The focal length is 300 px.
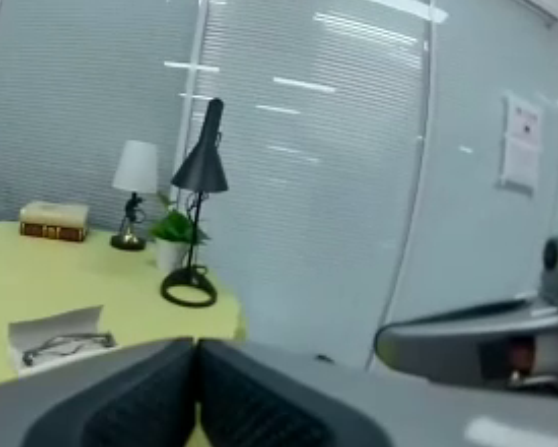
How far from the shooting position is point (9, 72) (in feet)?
3.149

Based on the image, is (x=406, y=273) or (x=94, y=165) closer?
(x=94, y=165)

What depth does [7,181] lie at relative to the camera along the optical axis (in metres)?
1.058

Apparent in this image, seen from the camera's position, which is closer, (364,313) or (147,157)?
(147,157)

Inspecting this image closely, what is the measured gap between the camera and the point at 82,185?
114.8 cm

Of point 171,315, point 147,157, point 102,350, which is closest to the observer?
point 102,350

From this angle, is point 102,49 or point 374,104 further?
point 374,104

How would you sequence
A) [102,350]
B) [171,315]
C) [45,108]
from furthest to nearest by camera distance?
[45,108]
[171,315]
[102,350]

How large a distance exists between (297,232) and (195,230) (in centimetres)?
63.3

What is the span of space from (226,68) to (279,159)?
1.497 ft

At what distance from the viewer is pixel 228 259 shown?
134.4 centimetres

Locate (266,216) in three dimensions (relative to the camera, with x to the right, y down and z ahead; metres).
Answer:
(-0.051, -0.030, 1.343)

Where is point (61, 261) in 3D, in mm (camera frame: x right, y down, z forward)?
(-582, 120, 698)

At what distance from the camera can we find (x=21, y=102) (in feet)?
3.302

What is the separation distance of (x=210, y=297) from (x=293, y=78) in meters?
0.986

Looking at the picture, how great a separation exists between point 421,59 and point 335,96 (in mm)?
500

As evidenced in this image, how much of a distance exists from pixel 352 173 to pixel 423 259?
0.568m

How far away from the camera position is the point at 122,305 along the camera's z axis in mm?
592

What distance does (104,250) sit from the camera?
0.878 meters

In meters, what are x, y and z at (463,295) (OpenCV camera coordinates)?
(1.002, 0.393, 1.637)

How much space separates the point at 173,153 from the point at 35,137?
2.211 ft

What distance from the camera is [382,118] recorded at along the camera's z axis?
1.375 meters

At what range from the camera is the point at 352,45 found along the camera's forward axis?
50.79 inches
